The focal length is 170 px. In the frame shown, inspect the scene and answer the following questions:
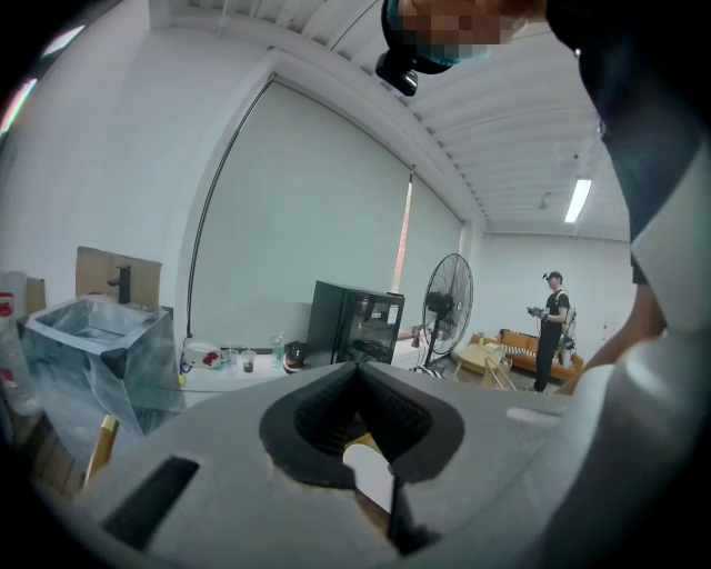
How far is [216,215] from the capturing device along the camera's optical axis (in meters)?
0.826

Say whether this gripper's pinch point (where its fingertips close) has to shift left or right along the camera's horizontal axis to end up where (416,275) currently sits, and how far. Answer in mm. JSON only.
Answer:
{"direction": "right", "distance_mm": 766}

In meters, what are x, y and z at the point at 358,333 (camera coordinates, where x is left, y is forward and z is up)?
(-0.009, 0.769, -0.252)

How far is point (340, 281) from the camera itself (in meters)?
1.433

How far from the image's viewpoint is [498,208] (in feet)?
8.738

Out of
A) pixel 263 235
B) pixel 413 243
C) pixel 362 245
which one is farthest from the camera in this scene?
pixel 413 243

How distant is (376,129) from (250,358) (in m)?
2.315

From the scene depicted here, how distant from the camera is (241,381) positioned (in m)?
0.829

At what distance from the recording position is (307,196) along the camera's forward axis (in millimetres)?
1164

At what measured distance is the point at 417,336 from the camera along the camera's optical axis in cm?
215.6

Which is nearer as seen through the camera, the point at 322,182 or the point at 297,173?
the point at 297,173

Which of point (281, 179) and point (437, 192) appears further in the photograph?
point (437, 192)

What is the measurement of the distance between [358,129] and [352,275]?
146.9 centimetres

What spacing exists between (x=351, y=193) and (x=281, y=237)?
2.388ft

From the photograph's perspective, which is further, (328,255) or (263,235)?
(328,255)

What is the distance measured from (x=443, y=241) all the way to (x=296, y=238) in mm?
2334

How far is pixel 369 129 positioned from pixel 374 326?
6.197 ft

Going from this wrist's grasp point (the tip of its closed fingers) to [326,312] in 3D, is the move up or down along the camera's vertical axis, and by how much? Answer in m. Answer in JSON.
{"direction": "down", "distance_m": 0.116}

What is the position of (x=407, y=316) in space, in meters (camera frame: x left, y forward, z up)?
(-0.654, 2.090, -0.461)

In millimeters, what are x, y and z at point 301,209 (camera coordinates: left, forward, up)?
(404, 1153, 525)

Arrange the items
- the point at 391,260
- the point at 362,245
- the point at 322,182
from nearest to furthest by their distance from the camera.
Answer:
the point at 322,182
the point at 362,245
the point at 391,260

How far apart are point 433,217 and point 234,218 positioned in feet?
7.932

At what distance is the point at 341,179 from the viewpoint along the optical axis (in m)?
1.314

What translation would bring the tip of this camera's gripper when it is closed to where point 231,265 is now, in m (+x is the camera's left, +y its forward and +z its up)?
(0.803, 0.816, 0.152)

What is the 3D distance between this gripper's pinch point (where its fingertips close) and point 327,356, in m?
0.772

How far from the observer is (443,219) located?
2.479 m

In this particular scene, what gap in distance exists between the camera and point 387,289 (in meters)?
1.806
